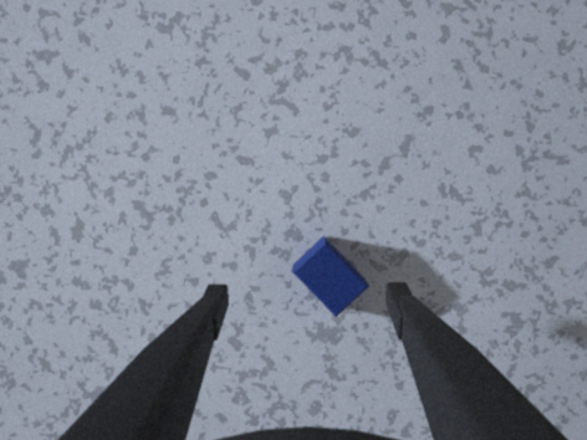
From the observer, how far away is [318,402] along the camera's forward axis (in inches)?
10.12

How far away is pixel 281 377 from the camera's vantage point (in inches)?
10.12

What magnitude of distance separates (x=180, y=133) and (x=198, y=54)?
0.044m

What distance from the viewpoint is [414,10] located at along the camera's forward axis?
0.242 meters

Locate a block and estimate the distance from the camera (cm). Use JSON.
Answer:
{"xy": [330, 276], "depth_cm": 22.8}

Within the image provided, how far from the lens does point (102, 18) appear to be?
0.248m

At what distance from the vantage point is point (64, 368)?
0.856 ft

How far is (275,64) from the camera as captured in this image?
0.809ft

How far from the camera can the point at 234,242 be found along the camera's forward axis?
25.3 cm

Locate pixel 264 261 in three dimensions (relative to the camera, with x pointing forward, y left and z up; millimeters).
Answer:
(253, 16, -23)

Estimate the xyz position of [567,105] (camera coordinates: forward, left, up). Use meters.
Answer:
(0.243, -0.143, 0.060)

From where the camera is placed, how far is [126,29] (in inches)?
9.76
